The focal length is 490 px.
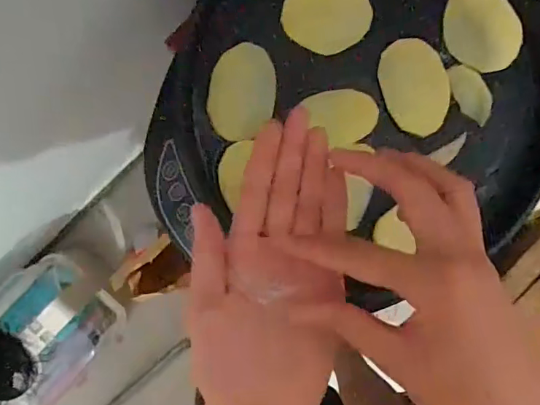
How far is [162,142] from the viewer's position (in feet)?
1.356

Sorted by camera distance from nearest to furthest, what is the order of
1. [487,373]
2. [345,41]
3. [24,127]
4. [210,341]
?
[487,373] < [210,341] < [345,41] < [24,127]

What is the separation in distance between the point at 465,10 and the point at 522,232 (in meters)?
0.206

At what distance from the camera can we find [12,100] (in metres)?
0.922

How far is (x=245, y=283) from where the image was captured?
26.0 cm

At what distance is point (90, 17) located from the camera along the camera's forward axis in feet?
3.221

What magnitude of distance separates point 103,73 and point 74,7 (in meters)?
0.167

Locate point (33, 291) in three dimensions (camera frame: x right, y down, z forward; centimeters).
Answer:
(-44.9, 16.8, 92.9)

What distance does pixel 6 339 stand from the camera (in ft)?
2.770

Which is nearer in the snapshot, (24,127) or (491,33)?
(491,33)

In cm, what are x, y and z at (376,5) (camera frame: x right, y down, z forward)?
(9.0, -16.8, 41.6)

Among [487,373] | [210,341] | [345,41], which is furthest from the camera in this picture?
[345,41]

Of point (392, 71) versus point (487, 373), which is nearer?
point (487, 373)

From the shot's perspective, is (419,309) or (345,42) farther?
(345,42)

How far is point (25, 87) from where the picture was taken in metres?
0.949

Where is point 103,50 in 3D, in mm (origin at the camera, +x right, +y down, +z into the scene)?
(-365, -334, 1077)

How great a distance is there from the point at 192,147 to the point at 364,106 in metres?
0.149

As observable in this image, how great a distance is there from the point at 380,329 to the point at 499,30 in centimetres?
33.0

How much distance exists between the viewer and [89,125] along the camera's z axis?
42.28 inches

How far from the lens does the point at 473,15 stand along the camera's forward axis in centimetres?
42.6

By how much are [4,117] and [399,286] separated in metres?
0.929

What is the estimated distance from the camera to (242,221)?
268mm

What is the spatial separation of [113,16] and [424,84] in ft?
2.679
